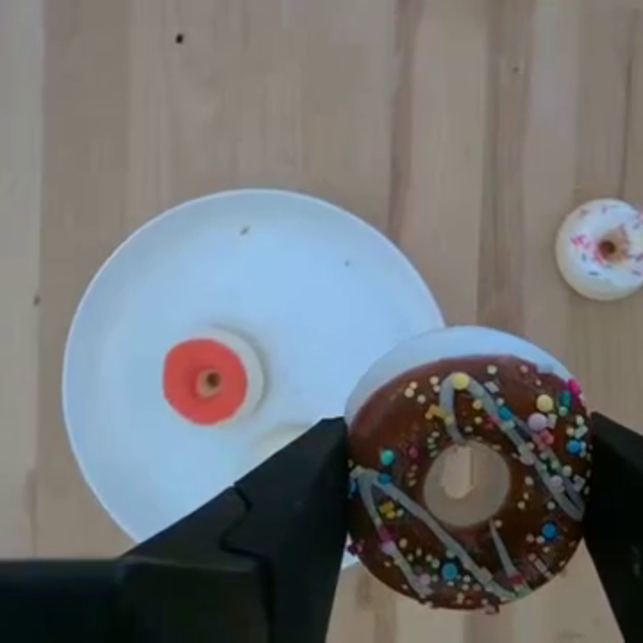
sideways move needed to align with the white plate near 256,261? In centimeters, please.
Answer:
left 8.5 cm
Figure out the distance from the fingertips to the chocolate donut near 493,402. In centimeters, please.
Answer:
2.2 cm
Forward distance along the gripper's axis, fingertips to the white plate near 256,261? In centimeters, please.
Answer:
19.3 cm
